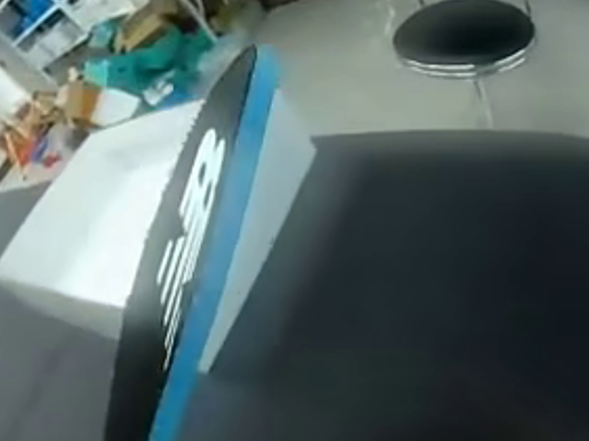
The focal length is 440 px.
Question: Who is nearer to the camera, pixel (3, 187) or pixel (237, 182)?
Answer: pixel (237, 182)

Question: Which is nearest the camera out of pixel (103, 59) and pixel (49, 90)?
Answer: pixel (103, 59)

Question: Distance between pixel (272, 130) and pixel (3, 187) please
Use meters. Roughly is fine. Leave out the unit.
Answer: 4.6

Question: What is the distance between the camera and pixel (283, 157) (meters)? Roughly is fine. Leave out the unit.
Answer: 0.5

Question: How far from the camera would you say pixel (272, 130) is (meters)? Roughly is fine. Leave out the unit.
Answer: 0.5

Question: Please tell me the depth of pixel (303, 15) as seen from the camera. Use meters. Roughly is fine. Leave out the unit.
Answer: 2.9

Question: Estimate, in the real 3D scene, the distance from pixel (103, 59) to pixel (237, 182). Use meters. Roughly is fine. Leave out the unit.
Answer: 3.3

